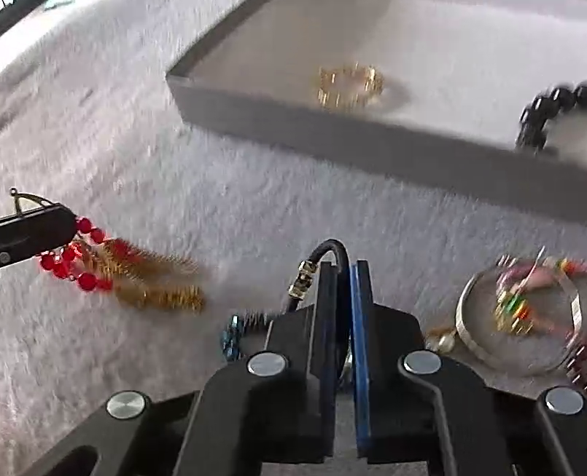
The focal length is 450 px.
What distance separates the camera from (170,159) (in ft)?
0.82

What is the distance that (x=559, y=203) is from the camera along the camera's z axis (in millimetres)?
165

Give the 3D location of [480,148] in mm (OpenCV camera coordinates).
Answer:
(73, -34, 162)

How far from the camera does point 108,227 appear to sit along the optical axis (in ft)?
0.75

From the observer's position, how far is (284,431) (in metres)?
0.07

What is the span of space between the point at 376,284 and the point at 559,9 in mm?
247

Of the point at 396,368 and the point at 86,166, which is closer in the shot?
the point at 396,368

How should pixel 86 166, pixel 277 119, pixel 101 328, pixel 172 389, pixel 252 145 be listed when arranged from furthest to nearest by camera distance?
pixel 86 166, pixel 252 145, pixel 277 119, pixel 101 328, pixel 172 389

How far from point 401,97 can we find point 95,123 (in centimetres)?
21.1

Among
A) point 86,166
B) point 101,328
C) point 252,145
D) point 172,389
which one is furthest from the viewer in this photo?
point 86,166

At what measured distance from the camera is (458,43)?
0.851 ft

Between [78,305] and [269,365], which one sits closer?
[269,365]

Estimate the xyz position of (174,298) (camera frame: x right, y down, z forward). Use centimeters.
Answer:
(-5.2, 2.8, 19.3)

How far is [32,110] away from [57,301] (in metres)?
0.21

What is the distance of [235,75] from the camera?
0.28 m

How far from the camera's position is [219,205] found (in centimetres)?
22.0

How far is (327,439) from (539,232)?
14.6cm

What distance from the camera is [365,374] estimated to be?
8.1 cm

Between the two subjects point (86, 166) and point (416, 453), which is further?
point (86, 166)

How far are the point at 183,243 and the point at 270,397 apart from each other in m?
0.14

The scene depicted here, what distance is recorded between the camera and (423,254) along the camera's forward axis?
7.14 inches

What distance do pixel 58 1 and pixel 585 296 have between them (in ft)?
6.51

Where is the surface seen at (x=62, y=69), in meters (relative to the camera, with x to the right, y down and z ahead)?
(-0.215, -0.143, 0.349)
